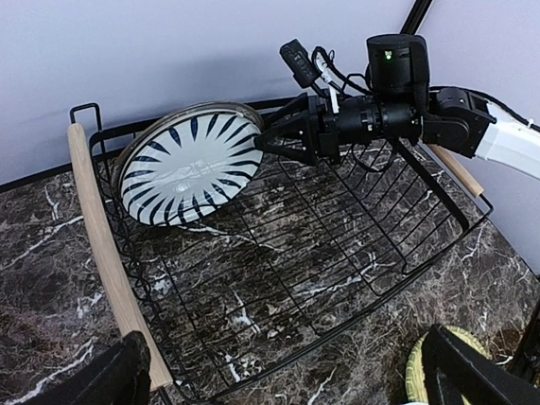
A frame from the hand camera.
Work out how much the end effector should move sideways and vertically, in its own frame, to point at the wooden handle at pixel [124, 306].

4.1 in to the left, 2.5 in down

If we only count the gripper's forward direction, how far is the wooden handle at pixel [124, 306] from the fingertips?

2.8 in

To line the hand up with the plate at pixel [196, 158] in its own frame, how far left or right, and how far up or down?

4.2 in to the left, 2.0 in down

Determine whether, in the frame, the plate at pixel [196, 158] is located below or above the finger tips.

above

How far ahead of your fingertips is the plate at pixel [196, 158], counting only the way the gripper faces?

12.1 in

